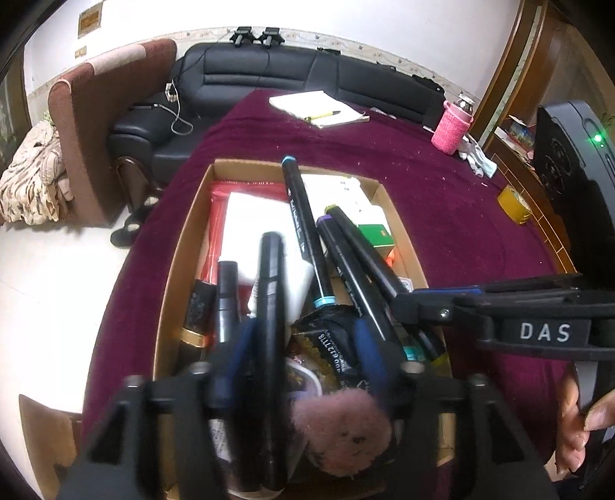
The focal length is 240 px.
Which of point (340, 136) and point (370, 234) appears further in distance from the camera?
point (340, 136)

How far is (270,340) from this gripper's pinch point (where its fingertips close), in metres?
0.030

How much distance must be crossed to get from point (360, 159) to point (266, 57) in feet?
3.871

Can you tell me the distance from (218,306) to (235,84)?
1426 mm

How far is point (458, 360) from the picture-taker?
191 mm

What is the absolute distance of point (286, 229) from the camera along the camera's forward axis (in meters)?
0.182

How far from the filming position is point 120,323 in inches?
5.66

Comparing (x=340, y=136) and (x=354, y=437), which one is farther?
(x=340, y=136)

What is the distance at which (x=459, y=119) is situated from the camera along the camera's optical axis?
17.27 inches

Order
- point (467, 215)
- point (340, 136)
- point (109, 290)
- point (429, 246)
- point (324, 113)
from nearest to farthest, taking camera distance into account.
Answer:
point (429, 246) < point (467, 215) < point (340, 136) < point (324, 113) < point (109, 290)

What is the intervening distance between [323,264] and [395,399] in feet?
0.377

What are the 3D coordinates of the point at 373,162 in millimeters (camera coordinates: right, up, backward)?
(117, 169, -378)

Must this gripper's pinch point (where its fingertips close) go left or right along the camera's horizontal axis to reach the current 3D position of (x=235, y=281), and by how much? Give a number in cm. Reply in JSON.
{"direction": "left", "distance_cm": 4.1}

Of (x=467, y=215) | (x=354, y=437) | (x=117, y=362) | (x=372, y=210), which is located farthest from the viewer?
(x=467, y=215)

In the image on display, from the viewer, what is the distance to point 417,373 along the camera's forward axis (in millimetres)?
68

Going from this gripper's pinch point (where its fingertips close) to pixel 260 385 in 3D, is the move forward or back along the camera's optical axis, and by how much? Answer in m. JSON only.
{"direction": "back", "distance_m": 0.033}

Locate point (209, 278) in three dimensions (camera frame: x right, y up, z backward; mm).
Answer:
(-71, -14, -163)

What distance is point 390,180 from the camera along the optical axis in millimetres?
352

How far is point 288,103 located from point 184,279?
47.6 cm

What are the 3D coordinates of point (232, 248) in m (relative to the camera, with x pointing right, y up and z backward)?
(-0.051, 0.007, -0.158)

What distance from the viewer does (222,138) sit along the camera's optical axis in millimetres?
318

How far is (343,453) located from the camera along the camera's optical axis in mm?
89

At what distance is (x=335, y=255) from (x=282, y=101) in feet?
1.554

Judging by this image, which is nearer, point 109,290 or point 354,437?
point 354,437

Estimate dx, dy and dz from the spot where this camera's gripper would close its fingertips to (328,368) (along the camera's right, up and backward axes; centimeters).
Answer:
(1.4, -3.2, -0.3)

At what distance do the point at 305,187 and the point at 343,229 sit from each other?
0.222 feet

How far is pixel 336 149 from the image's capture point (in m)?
0.371
